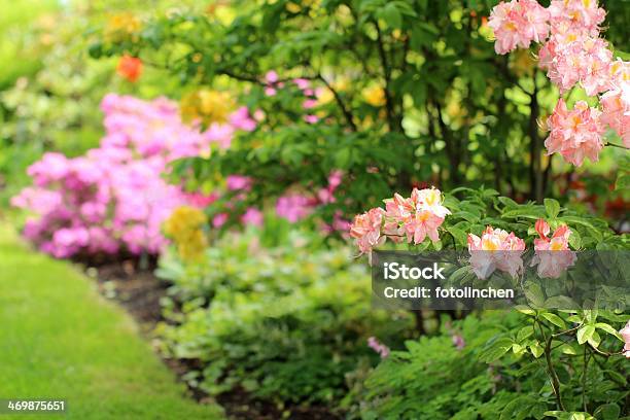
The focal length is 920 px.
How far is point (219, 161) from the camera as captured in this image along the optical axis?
3.60 metres

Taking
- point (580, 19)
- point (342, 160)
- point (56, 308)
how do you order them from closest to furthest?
point (580, 19), point (342, 160), point (56, 308)

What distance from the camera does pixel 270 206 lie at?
5836mm

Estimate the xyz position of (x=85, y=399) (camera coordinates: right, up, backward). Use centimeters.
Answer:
(-90, -74, -362)

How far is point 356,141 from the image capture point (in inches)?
127

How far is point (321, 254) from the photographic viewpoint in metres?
5.66

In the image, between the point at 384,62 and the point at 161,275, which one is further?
the point at 161,275

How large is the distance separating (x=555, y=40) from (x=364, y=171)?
4.20ft

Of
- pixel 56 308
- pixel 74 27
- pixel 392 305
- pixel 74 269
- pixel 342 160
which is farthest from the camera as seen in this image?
pixel 74 27

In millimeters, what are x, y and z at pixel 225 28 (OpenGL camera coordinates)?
(-338, 691, -3510)

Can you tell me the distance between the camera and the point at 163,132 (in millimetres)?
6453

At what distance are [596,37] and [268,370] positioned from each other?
7.85 ft

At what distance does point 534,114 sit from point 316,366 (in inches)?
56.0

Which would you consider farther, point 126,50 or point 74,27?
point 74,27

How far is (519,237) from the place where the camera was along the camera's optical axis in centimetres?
223

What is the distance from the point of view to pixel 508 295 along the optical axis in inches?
88.3

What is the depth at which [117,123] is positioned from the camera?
6.67 meters

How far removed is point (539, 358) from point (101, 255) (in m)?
4.78

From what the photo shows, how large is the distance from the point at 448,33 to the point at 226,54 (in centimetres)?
86

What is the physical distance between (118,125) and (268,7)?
143 inches

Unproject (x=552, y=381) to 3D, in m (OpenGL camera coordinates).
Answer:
(0.58, -0.42, -2.24)

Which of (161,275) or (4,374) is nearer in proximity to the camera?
(4,374)

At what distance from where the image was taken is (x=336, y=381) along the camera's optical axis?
3.89 meters
